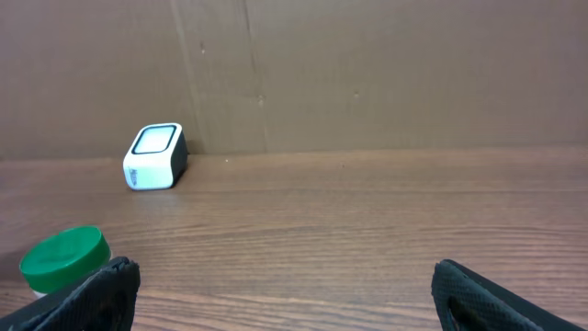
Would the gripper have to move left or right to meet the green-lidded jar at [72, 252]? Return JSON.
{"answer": "left"}
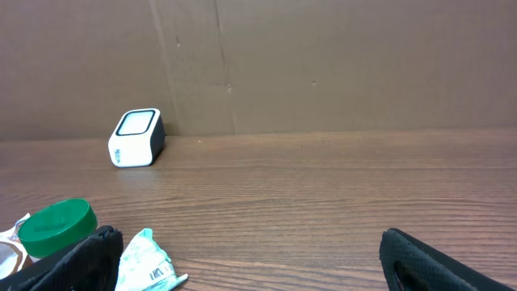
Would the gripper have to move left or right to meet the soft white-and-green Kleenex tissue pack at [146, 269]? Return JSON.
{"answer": "left"}
